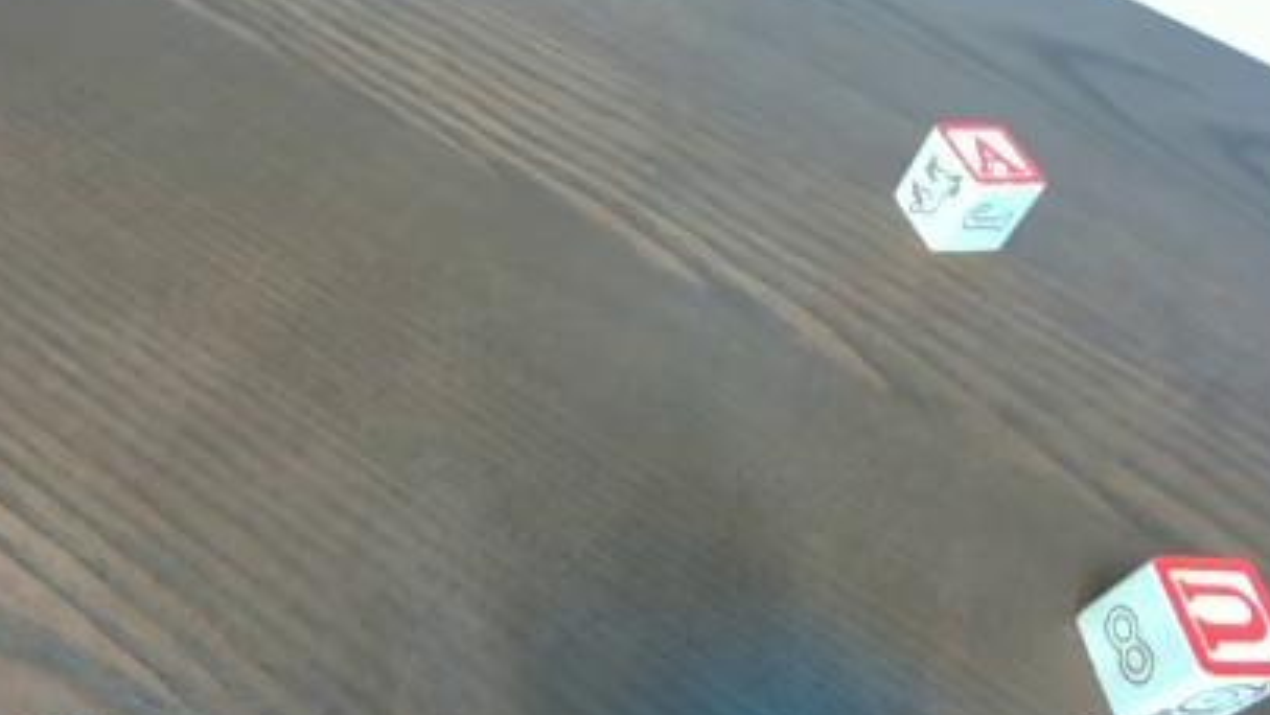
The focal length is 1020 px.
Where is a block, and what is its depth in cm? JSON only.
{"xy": [1193, 644], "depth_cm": 22.9}
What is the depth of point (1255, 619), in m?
0.24
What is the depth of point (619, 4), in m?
0.39
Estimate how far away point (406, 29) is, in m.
0.35
